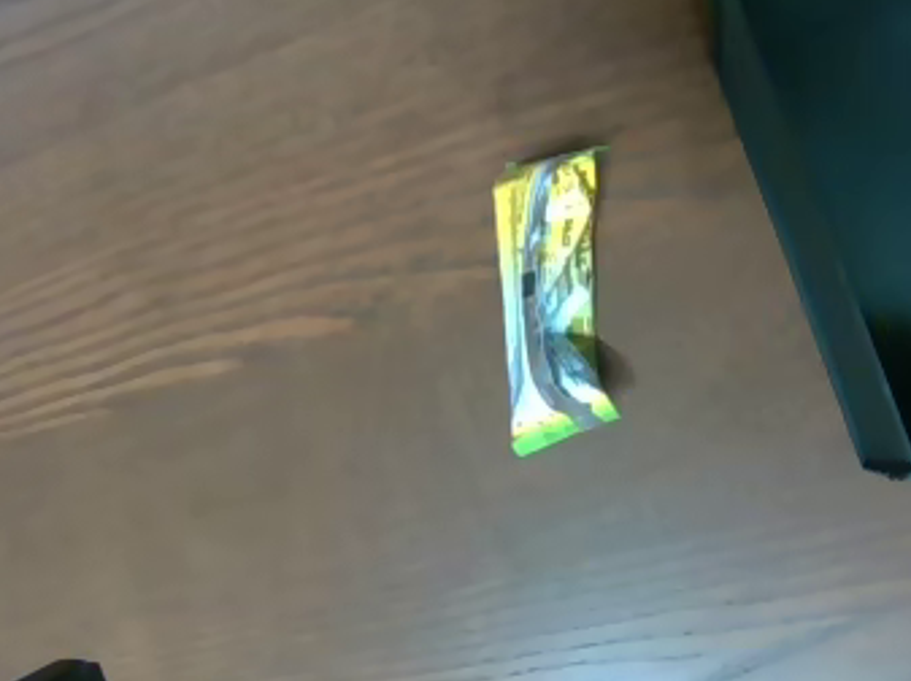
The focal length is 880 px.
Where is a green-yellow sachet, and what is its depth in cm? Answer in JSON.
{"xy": [558, 306], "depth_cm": 35.5}
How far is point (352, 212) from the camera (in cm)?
40.6
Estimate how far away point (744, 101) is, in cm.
32.9
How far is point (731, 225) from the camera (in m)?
0.363
